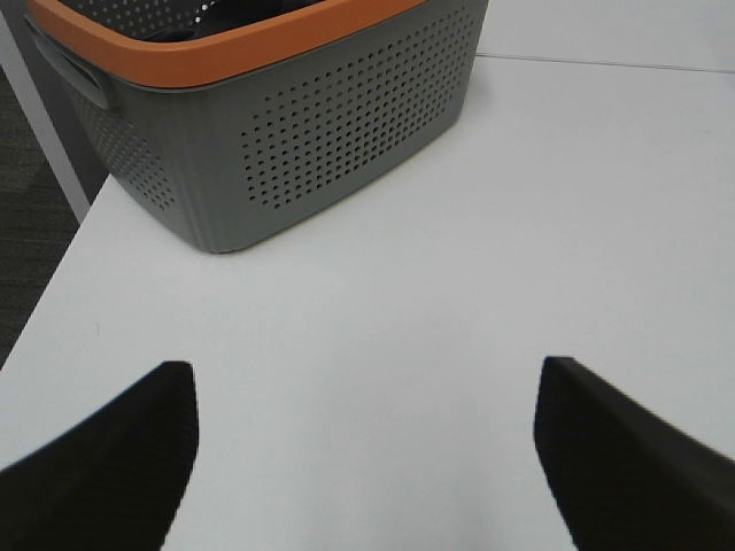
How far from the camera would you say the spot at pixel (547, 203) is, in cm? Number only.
53.0
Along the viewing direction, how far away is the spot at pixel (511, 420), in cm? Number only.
38.4
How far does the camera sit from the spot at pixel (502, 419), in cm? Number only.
38.4
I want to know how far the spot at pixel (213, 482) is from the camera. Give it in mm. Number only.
351
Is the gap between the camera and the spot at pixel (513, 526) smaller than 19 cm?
nope
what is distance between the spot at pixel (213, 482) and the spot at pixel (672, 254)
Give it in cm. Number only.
40.9
